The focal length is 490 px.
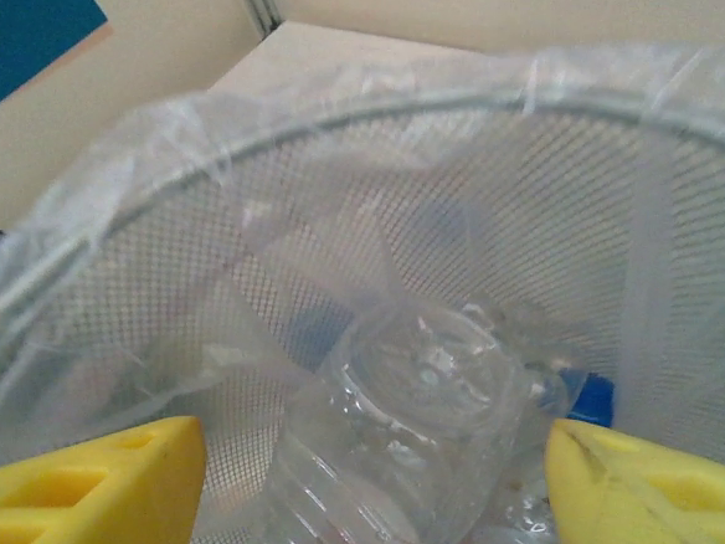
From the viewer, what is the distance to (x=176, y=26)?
2.416 ft

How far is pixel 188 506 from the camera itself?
88 millimetres

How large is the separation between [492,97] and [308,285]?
10.2 centimetres

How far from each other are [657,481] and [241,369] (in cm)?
16.5

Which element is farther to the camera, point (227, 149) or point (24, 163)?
point (24, 163)

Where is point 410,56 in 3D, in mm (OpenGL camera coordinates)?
(64, 289, -650)

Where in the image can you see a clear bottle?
(409, 468)

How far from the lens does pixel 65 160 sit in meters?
0.686

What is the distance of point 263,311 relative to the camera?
19.9cm

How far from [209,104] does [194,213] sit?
35mm

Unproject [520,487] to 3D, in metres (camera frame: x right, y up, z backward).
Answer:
(0.071, -0.096, -0.216)

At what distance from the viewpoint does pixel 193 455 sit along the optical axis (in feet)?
0.295

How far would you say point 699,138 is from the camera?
0.112m

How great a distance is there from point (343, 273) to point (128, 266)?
3.06 inches

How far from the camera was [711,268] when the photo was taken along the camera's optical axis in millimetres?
129

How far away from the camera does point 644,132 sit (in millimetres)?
119

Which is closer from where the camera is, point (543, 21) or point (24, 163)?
point (543, 21)
